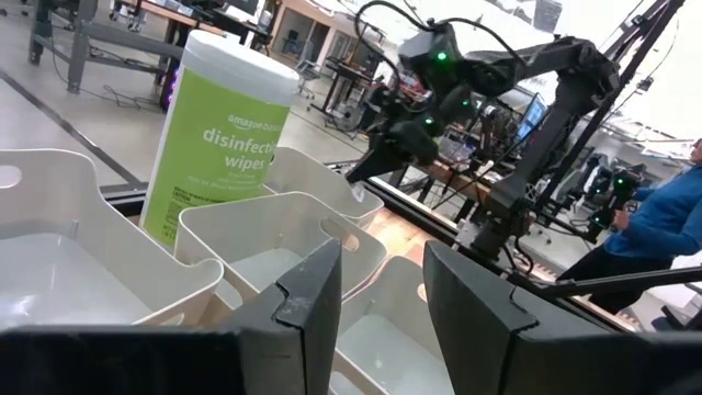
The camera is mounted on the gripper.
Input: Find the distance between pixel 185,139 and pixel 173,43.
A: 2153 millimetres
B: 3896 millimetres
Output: B
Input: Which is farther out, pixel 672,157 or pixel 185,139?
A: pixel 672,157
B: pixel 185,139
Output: A
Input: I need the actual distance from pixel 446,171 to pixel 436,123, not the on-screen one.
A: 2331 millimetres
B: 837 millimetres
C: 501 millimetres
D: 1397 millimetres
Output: D
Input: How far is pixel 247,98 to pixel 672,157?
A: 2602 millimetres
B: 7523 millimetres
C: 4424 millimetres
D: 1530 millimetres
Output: C
